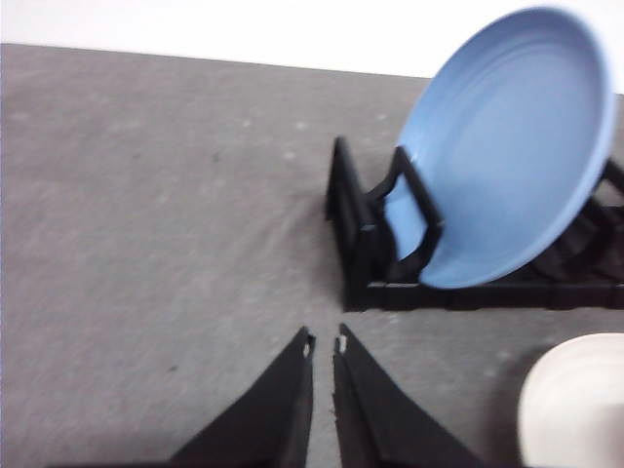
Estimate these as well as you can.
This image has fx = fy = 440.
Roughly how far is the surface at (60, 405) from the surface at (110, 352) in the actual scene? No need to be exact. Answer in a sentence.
The actual distance between the surface at (60, 405) and the surface at (110, 352) is close to 39 mm.

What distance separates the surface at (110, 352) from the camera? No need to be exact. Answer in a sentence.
Relative to the camera, the surface at (110, 352) sits at a depth of 274 mm.

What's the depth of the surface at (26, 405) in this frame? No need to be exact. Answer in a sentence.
From the lens, the surface at (26, 405) is about 243 mm away.

